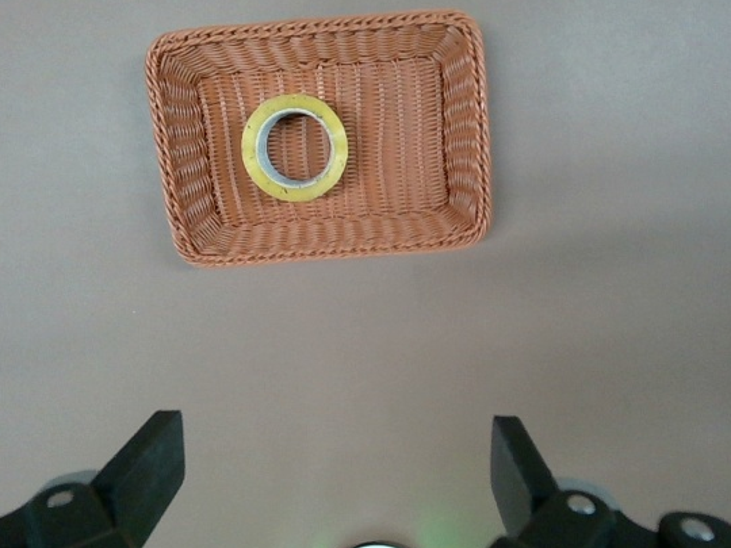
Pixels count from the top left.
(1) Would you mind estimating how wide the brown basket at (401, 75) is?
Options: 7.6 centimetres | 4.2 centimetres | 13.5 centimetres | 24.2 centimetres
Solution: 24.2 centimetres
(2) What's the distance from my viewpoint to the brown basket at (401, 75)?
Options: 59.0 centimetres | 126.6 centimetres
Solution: 59.0 centimetres
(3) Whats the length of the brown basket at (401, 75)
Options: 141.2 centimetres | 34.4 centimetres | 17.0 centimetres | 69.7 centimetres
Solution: 34.4 centimetres
